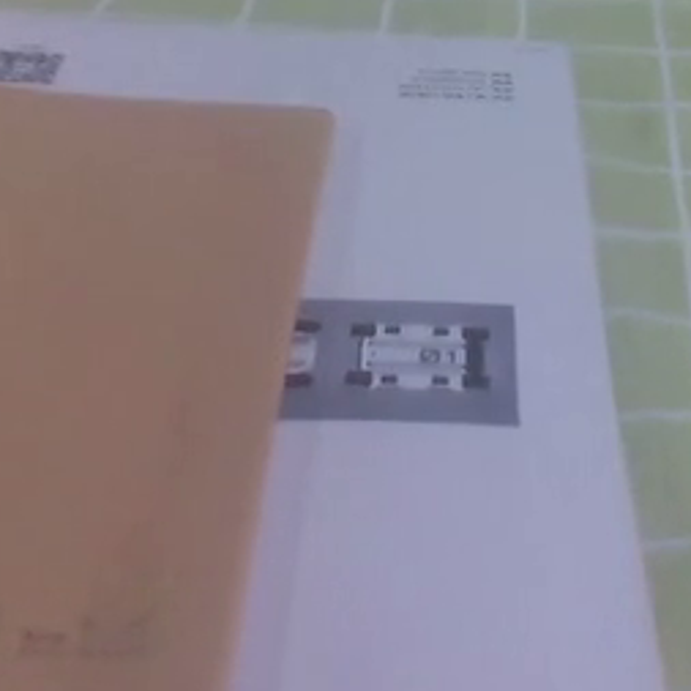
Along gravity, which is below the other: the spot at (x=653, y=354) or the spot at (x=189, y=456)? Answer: spot at (x=653, y=354)
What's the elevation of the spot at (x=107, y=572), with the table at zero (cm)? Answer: 2.7
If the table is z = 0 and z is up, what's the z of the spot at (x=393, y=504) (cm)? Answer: 2.0
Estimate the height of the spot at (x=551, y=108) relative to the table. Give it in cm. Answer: 1.8
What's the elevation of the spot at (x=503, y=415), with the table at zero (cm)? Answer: 1.9
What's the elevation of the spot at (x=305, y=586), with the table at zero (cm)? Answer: 2.0
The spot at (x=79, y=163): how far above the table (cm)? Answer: 2.8
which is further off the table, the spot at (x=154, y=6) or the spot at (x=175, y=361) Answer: spot at (x=175, y=361)
